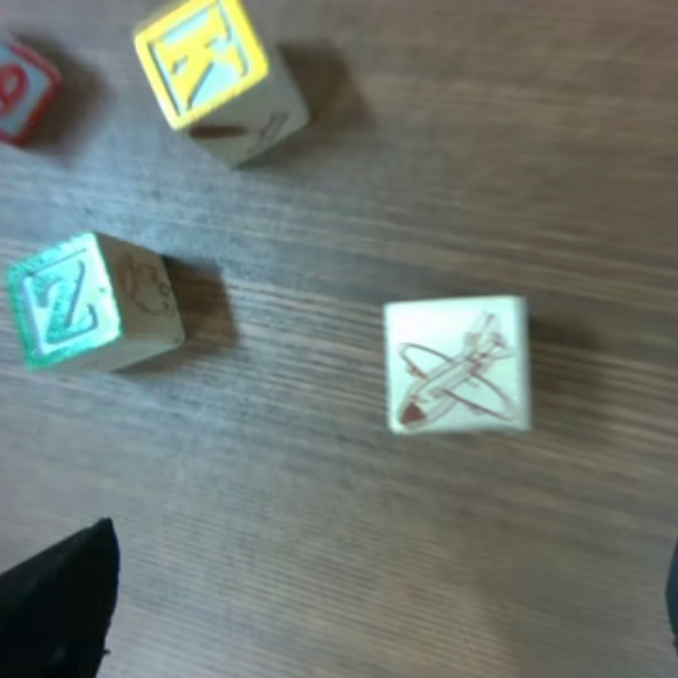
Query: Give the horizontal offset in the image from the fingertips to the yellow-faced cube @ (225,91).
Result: Left: 4.2 cm
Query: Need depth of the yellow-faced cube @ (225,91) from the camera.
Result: 15.0 cm
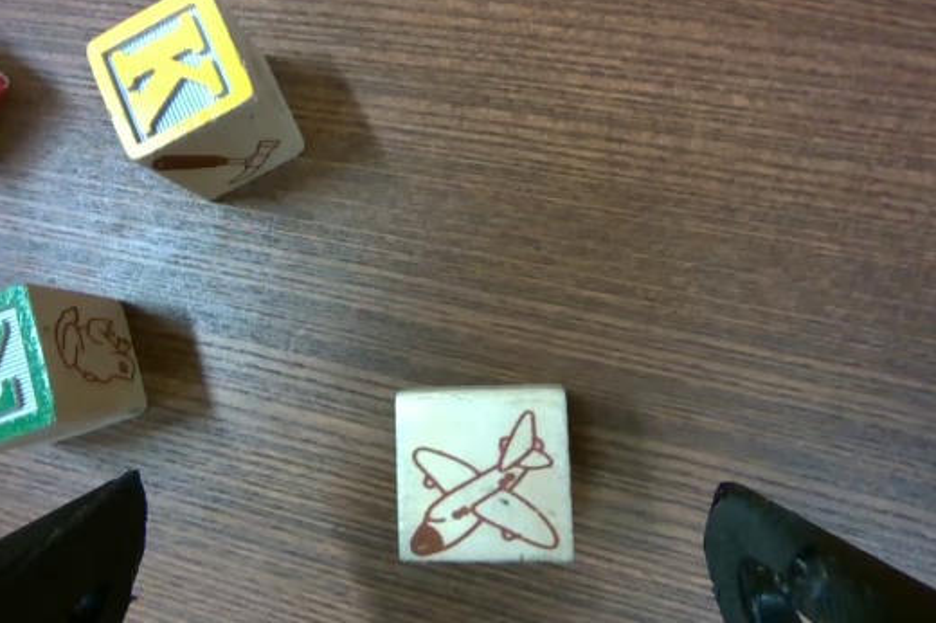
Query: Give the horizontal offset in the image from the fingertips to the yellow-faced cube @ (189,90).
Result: Left: 4.8 cm
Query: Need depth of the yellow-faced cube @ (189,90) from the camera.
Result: 11.6 cm
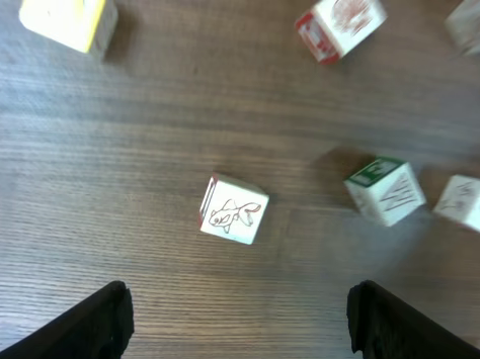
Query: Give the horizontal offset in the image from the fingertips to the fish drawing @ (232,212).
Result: Left: 0.7 cm
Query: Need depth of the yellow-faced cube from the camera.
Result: 14.7 cm
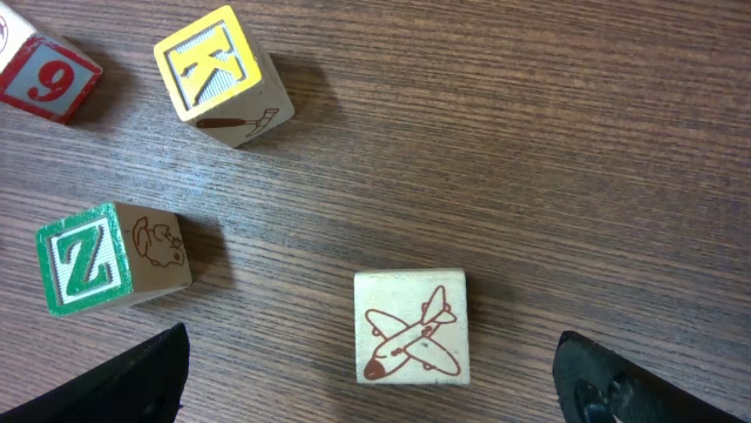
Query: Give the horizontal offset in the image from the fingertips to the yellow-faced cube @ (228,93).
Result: Left: 4.4 cm
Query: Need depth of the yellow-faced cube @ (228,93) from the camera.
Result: 11.6 cm
